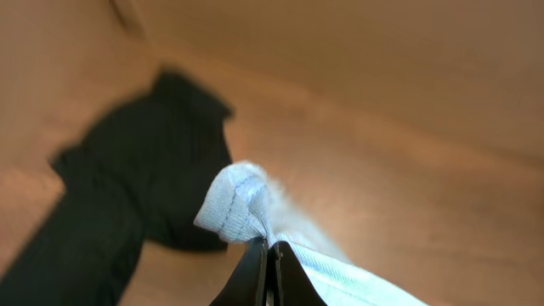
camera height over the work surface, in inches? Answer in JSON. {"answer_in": 21.5}
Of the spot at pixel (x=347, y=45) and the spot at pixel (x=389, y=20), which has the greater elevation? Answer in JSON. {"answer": "spot at pixel (x=389, y=20)"}
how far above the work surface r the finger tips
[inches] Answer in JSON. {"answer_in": 17.6}
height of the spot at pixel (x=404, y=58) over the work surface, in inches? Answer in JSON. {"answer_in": 8.4}
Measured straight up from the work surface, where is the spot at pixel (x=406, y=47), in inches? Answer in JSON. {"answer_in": 9.3}
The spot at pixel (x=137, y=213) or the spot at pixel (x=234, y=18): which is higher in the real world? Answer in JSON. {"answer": "spot at pixel (x=234, y=18)"}
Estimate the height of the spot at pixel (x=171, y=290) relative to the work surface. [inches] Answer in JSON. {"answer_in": 0.0}
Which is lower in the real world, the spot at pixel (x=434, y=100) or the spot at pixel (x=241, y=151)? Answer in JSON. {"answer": "spot at pixel (x=241, y=151)"}
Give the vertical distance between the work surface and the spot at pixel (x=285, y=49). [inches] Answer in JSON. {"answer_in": 5.4}
